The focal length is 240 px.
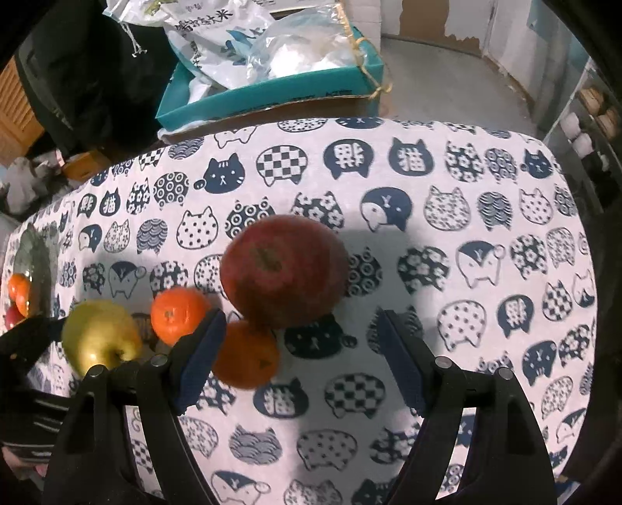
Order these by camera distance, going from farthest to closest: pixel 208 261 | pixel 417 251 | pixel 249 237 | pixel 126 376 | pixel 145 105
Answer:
pixel 145 105 → pixel 208 261 → pixel 417 251 → pixel 249 237 → pixel 126 376

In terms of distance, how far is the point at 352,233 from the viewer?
170mm

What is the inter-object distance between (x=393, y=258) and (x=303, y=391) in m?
0.112

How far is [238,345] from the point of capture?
12.5 cm

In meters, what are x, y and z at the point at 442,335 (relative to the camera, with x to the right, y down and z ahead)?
(0.099, 0.059, 0.139)

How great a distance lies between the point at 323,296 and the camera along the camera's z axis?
0.119 m

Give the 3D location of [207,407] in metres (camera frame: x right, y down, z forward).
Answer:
(-0.072, 0.120, 0.146)

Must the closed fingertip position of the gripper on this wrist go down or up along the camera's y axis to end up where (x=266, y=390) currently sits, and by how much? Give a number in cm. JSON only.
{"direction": "down", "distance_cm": 6.1}

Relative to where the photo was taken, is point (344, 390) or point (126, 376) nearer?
point (126, 376)

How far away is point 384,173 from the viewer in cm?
16.8

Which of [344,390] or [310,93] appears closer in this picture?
[344,390]

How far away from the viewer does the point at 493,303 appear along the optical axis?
0.441 ft

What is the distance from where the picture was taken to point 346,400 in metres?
0.137

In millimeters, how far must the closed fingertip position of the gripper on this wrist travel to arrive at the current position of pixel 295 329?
36

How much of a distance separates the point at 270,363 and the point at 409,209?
0.143 m

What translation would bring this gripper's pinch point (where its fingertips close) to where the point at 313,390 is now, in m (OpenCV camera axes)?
(0.008, 0.058, 0.014)

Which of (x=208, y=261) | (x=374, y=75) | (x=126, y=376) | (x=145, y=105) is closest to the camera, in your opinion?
(x=126, y=376)

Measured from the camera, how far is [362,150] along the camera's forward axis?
0.557ft

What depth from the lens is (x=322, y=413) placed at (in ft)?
0.447

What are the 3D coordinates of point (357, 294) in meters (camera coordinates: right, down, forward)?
(0.039, 0.030, 0.160)

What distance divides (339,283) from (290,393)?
87mm

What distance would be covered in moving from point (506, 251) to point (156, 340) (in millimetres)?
296

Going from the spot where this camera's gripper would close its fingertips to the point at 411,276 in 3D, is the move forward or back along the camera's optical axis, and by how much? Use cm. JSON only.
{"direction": "forward", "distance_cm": 2.7}

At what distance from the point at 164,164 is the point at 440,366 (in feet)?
0.845

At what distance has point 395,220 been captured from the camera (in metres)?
0.166

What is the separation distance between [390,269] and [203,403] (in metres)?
0.174

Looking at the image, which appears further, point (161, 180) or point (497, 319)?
point (161, 180)
